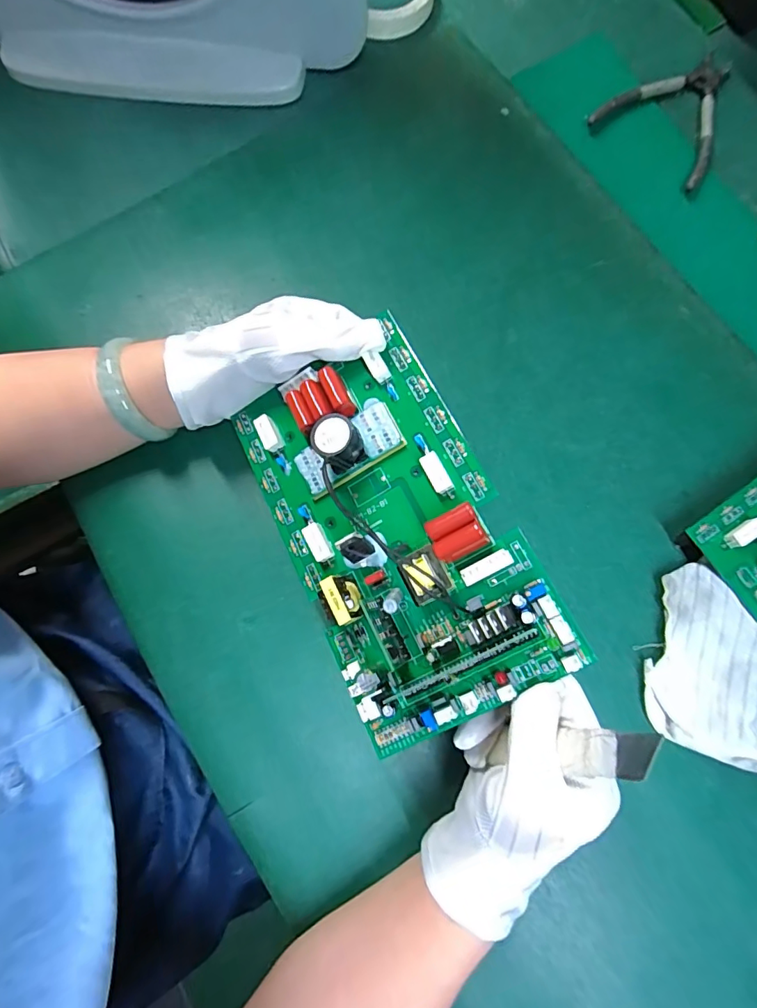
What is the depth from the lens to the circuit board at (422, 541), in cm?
25.7
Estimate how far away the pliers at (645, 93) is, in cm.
41.1
